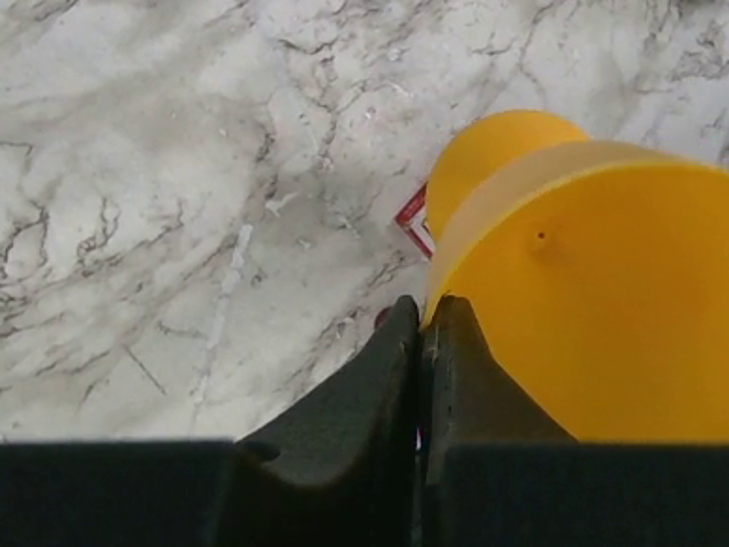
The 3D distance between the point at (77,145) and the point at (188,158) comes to 4.6 cm.
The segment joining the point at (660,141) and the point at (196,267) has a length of 32.7 cm.
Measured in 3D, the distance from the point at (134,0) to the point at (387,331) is 25.7 cm.
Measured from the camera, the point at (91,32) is 31.6 cm away.
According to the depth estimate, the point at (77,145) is 32.5 cm from the camera.
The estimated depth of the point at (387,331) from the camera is 12.1 cm.
